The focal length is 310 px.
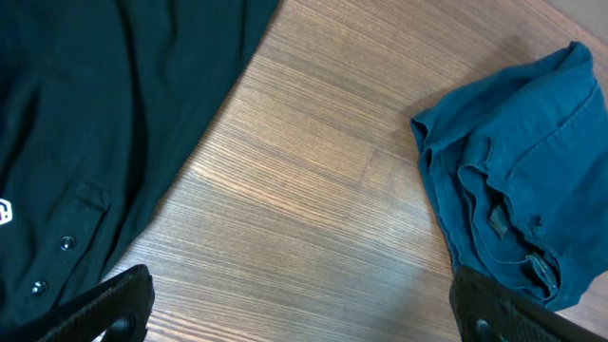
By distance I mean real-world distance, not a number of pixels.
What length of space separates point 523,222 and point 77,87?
0.448 meters

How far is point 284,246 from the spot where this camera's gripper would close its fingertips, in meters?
0.215

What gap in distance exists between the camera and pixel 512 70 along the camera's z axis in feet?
1.134

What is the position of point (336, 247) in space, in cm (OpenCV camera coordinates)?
(3.3, 7.8, 31.9)

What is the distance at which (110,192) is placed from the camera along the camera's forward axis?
25.6 cm

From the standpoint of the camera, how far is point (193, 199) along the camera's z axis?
0.931 ft

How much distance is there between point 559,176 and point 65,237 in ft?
1.577

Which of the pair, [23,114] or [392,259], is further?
[392,259]

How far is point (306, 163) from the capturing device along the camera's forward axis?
31.3 centimetres

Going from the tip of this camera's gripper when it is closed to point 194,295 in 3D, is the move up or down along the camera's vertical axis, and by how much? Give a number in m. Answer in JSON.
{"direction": "down", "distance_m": 0.080}

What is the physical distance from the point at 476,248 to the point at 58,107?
431 millimetres

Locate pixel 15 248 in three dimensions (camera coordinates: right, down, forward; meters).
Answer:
(-0.226, 0.060, 0.238)

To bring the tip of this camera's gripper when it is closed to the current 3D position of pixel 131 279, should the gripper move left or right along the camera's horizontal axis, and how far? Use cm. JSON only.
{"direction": "left", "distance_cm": 4.7}

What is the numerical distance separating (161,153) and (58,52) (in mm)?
111

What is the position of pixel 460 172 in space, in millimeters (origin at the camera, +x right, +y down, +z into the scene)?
(165, 1, 326)

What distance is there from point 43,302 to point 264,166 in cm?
20.9

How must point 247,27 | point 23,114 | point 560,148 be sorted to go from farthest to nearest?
point 560,148 > point 247,27 > point 23,114

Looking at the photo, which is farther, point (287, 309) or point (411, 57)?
point (411, 57)

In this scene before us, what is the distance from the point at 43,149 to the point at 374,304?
33.7 cm

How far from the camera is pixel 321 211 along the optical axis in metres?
0.316

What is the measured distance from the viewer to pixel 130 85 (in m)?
0.260

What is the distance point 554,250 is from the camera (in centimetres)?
34.0

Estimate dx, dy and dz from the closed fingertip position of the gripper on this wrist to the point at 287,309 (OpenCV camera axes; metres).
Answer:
(-0.016, 0.102, 0.209)

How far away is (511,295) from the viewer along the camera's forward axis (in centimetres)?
7.2

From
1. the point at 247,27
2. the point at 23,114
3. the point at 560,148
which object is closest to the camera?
the point at 23,114

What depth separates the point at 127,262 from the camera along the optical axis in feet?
0.880
